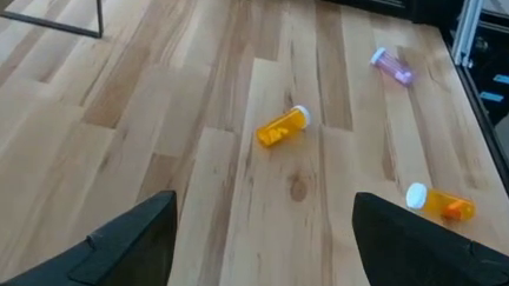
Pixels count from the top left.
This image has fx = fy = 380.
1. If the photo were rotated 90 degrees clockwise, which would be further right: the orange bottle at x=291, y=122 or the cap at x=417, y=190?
the orange bottle
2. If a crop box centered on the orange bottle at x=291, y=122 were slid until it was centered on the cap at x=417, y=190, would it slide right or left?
right
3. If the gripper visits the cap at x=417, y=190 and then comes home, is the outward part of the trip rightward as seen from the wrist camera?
yes
